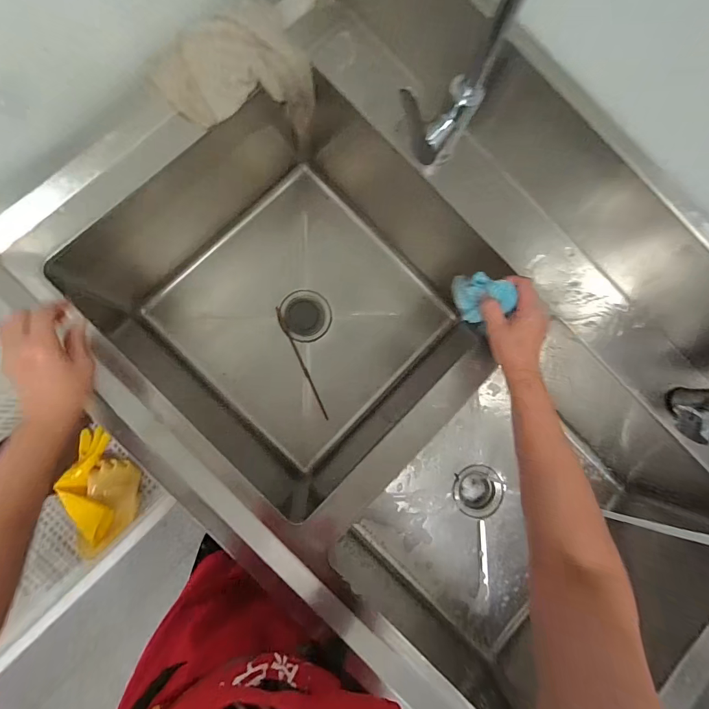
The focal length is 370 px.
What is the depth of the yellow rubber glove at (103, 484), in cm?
88.8
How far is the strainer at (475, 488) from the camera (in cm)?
84.2
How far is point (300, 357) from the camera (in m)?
0.80
